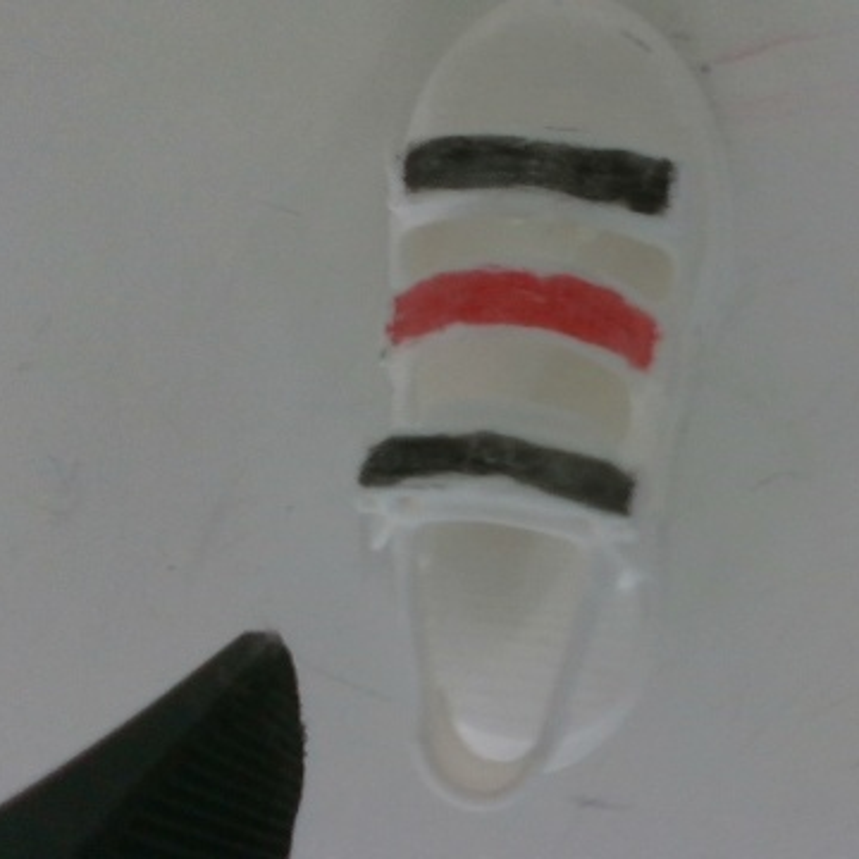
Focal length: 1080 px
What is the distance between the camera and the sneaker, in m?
~0.147 m

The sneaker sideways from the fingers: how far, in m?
left 0.011 m

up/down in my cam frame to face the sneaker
up

